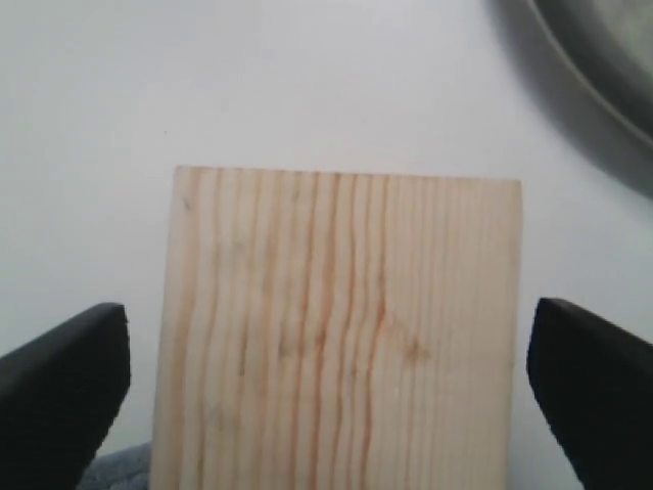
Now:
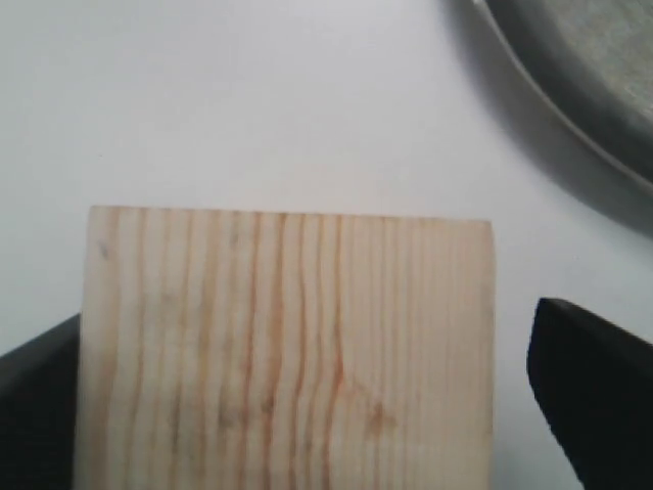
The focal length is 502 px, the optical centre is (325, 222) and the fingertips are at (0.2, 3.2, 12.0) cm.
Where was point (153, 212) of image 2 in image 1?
[228, 172]
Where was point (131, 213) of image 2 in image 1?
[210, 172]
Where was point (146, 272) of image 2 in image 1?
[221, 223]
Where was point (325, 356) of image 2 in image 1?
[370, 298]
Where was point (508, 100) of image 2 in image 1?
[543, 78]
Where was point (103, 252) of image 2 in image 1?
[186, 205]
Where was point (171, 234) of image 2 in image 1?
[242, 191]
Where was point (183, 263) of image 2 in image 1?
[252, 215]
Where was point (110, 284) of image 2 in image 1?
[192, 233]
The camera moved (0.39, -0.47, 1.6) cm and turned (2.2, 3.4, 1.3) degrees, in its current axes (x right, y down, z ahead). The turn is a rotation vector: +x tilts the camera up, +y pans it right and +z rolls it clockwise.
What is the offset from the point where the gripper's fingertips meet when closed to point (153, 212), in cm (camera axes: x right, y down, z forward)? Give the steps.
In image 1: (228, 172)
Lens distortion: small
Without the rotation = (228, 172) rotated by (-2.2, -3.4, -1.3) degrees = (196, 193)
Shift in x = 196 - 153 = 43 px
Pixels from centre = 196 - 325 = -129 px
Depth = (focal length * move right - pixels from centre * move ahead) / shift = (502 * 0.39 - (-129) * 1.6) / 43 = (195.78 - (-206.4)) / 43 = 402.18 / 43 = 9.4 cm
Right of the camera = (x - centre x) * depth / focal length = (153 - 325) * 9.4 / 502 = -3.2 cm
Down from the camera = (y - centre y) * depth / focal length = (212 - 222) * 9.4 / 502 = -0.2 cm
Offset = (right, down, depth) - fingertips = (-3.2, -0.2, 9.4) - (0.2, 3.2, 12.0) = (-3.4, -3.4, -2.6) cm
Between the fingers? no
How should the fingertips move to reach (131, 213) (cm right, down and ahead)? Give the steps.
In image 1: (210, 172)
Lens distortion: small
Without the rotation = (210, 172) rotated by (-2.2, -3.4, -1.3) degrees = (178, 194)
Shift in x = 178 - 131 = 47 px
Pixels from centre = 178 - 325 = -147 px
Depth = (focal length * move right - pixels from centre * move ahead) / shift = (502 * 0.39 - (-147) * 1.6) / 47 = (195.78 - (-235.2)) / 47 = 430.98 / 47 = 9.2 cm
Right of the camera = (x - centre x) * depth / focal length = (131 - 325) * 9.2 / 502 = -3.6 cm
Down from the camera = (y - centre y) * depth / focal length = (213 - 222) * 9.2 / 502 = -0.2 cm
Offset = (right, down, depth) - fingertips = (-3.6, -0.2, 9.2) - (0.2, 3.2, 12.0) = (-3.8, -3.4, -2.8) cm
Between the fingers? no
